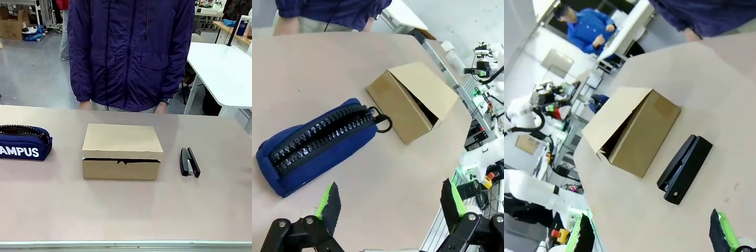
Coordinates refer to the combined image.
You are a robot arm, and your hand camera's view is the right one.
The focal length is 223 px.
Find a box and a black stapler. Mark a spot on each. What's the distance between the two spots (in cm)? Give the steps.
Box: at (631, 131), depth ≈ 46.8 cm
Black stapler: at (683, 167), depth ≈ 36.3 cm
Difference across the image ≈ 11.7 cm
Depth difference = 46.8 - 36.3 = 10.5 cm
Straight-line distance = sqrt(difference across the image^2 + depth difference^2) = sqrt(11.7^2 + 10.5^2) = 15.7 cm
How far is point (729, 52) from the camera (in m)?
0.44
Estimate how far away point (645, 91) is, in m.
0.48
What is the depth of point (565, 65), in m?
5.42
